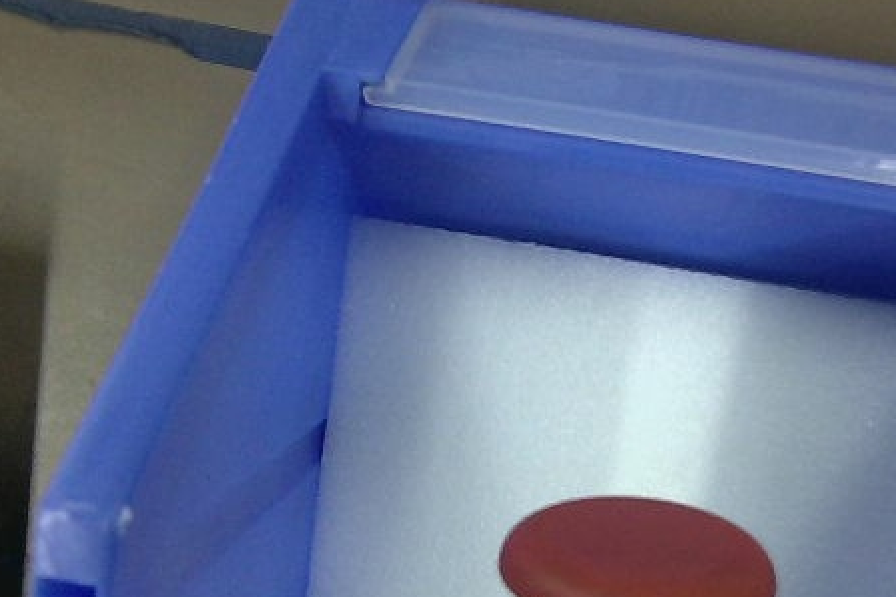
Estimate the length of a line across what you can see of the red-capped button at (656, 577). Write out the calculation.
True span ~ 4.0 cm
Opposite edges: (503, 577), (775, 577)
Span in pixels = 775 - 503 = 272 px
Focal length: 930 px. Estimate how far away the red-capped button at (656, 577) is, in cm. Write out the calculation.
Distance from the camera = focal length * true span / span in pixels = 930 * 4.0 / 272 = 13.7 cm
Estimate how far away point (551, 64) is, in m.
0.19
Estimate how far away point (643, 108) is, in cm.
18.9
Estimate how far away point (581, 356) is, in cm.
23.0
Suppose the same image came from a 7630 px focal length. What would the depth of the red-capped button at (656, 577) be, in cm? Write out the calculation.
Distance from the camera = focal length * true span / span in pixels = 7630 * 4.0 / 272 = 112.2 cm
